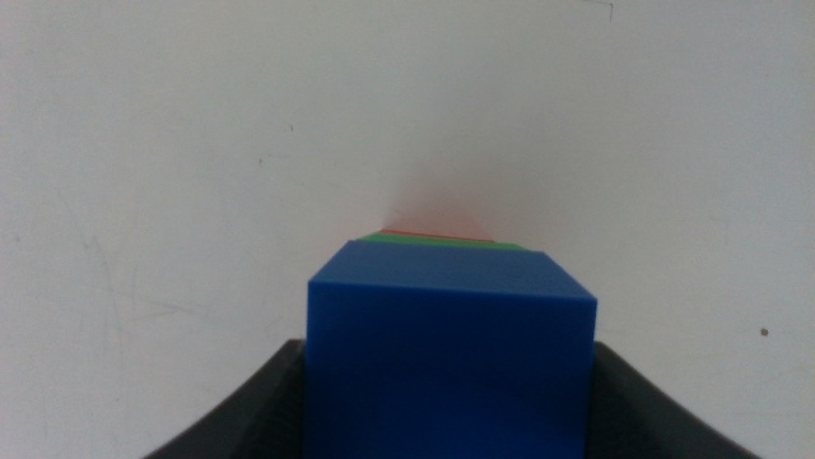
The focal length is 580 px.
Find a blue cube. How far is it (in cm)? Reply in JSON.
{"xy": [451, 330], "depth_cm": 10.6}
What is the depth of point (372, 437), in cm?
10.7
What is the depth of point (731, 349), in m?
0.23
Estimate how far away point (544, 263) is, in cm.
14.2
